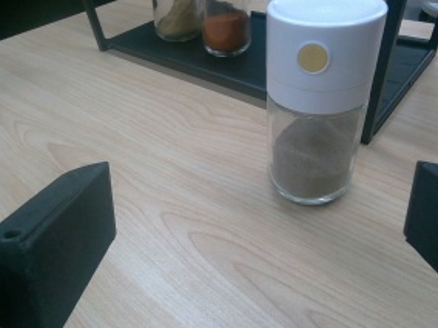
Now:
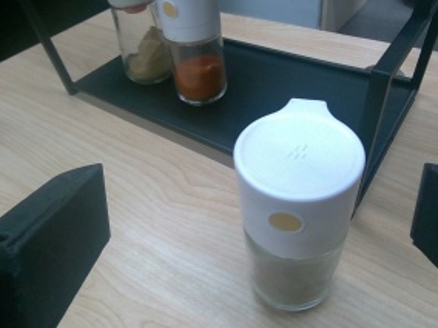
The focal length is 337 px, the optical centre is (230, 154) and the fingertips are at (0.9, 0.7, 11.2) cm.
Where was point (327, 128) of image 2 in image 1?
out of view
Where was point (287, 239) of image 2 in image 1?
[312, 83]
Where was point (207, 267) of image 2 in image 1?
[226, 175]
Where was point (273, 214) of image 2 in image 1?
[303, 48]
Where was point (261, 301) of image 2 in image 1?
[277, 198]
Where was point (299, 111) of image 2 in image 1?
out of view
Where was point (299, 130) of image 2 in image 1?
out of view
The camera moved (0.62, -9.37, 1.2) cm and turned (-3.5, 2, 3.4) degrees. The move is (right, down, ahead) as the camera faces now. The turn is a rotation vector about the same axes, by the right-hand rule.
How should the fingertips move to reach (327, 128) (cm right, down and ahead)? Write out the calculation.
Same point in image 1: out of view, so can't triangulate
Depth ≈ 18.6 cm
Right of the camera = (x - centre x) × depth / focal length = (327 - 230) × 18.6 / 337 = 5.4 cm
Down from the camera = (y - centre y) × depth / focal length = (128 - 154) × 18.6 / 337 = -1.4 cm
From the fingertips = (right, down, depth) - fingertips = (5.4, -1.4, 18.6) - (0.9, 0.7, 11.2) = (4.5, -2.1, 7.4) cm
Between the fingers? no
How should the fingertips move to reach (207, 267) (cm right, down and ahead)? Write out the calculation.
Same point in image 1: (226, 175)
Lens distortion: small
Without the rotation = (226, 175) rotated by (3.5, -2, -3.4) degrees = (215, 155)
Parallax in y = 155 - 267 = -112 px
Pixels from centre = 155 - 154 = 1 px
Depth = (focal length × move down - pixels from centre × move ahead) / parallax = (337 × (-9.37) - 1 × 1.2) / (-112) = (-3157.69 - 1.2) / (-112) = -3158.89 / (-112) = 28.2 cm
Right of the camera = (x - centre x) × depth / focal length = (207 - 230) × 28.2 / 337 = -1.9 cm
Down from the camera = (y - centre y) × depth / focal length = (267 - 154) × 28.2 / 337 = 9.5 cm
From the fingertips = (right, down, depth) - fingertips = (-1.9, 9.5, 28.2) - (0.9, 0.7, 11.2) = (-2.8, 8.8, 17.0) cm
Between the fingers? no
